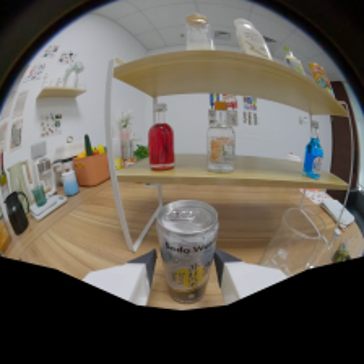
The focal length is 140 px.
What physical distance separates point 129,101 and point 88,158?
126.1 centimetres

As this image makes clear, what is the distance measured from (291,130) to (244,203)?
2063mm

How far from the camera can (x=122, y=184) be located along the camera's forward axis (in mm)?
621

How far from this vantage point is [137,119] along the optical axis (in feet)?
5.581

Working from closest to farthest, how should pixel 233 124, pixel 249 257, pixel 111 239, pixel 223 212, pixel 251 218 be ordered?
pixel 249 257, pixel 111 239, pixel 251 218, pixel 223 212, pixel 233 124

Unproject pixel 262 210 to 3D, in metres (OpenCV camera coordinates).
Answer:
(0.242, 0.083, 0.374)

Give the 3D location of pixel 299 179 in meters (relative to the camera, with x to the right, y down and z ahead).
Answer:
(0.173, -0.005, 0.154)

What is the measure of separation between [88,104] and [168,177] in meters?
1.149

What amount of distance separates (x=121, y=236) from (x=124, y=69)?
328 mm

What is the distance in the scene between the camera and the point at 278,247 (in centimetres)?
10.6

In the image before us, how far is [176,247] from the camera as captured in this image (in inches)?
4.05

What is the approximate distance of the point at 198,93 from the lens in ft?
0.983

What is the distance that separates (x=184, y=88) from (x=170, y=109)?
1.776 m

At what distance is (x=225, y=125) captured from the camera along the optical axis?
16.8cm

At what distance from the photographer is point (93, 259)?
0.210 metres

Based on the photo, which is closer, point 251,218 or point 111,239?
point 111,239

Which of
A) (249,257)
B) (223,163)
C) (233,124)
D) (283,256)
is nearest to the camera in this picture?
(283,256)

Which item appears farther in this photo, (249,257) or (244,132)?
(244,132)

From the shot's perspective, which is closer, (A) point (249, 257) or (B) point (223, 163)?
(B) point (223, 163)

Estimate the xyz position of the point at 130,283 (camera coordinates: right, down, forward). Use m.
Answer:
(-0.031, 0.060, 0.065)

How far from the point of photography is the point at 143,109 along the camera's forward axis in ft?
6.059

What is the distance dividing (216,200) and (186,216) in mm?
355

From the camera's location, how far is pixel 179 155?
34.6cm
